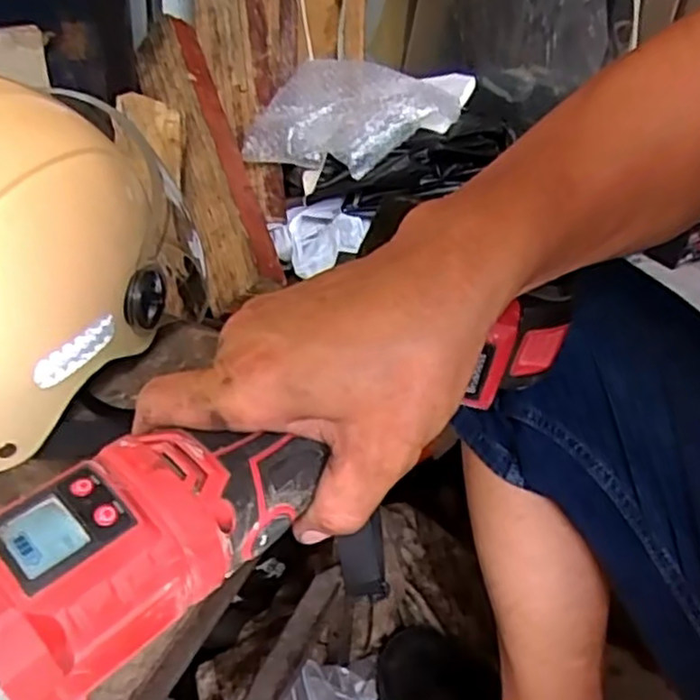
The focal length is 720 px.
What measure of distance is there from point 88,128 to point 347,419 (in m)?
0.27

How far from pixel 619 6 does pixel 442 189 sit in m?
1.21

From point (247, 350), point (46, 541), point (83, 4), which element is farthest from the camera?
point (83, 4)

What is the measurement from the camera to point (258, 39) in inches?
42.19

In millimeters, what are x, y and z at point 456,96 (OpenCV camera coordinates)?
(159, -377, 1066)

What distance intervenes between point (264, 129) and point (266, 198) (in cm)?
9.6

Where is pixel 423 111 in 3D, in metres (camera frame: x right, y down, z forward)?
(0.100, -0.324, 0.972)

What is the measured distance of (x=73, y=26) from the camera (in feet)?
2.83

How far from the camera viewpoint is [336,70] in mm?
1086

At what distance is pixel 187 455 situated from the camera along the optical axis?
0.867 feet

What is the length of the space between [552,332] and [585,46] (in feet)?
4.31

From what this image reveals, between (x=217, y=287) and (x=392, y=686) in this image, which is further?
(x=217, y=287)

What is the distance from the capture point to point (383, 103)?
971 mm

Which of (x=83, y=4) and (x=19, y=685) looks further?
(x=83, y=4)

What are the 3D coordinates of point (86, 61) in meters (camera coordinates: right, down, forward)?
(-0.332, -0.362, 0.900)

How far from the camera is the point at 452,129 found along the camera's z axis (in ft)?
3.37

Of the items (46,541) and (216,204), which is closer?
(46,541)

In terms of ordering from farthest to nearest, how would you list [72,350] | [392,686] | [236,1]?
[236,1] > [392,686] > [72,350]

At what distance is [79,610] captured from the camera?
0.23 m

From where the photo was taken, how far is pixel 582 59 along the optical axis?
1.49 meters

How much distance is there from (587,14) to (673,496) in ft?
4.29

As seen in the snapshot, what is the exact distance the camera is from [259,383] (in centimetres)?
26.4

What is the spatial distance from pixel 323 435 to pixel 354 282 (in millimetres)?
61
